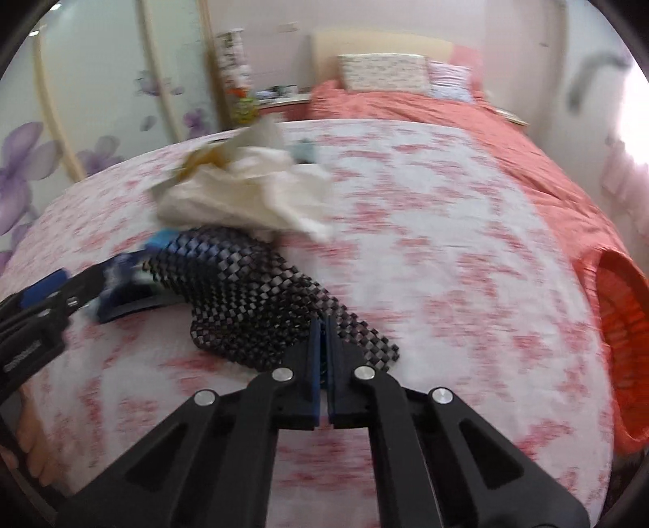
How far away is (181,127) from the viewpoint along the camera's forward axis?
4.339 ft

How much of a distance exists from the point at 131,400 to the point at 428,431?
166 mm

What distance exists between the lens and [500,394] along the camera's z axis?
99 mm

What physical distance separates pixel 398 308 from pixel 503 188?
21.8 cm

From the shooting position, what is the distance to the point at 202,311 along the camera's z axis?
0.440ft

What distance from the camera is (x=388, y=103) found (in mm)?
1331

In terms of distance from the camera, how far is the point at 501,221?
188 mm

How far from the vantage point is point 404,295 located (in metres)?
0.148

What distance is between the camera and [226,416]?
2.40 inches

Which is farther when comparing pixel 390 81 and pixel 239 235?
pixel 390 81

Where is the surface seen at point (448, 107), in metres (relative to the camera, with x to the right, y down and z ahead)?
(0.880, -1.109, 1.333)

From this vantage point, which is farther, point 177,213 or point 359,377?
point 177,213

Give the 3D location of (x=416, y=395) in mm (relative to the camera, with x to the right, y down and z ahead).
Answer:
(31, 43, 70)

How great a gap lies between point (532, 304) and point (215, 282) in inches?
8.27

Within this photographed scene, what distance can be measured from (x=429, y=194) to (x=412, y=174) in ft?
0.123

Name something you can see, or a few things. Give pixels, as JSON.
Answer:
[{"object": "orange basket", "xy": [621, 325]}]

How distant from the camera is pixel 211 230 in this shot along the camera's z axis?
13.5cm

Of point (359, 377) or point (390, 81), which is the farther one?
point (390, 81)
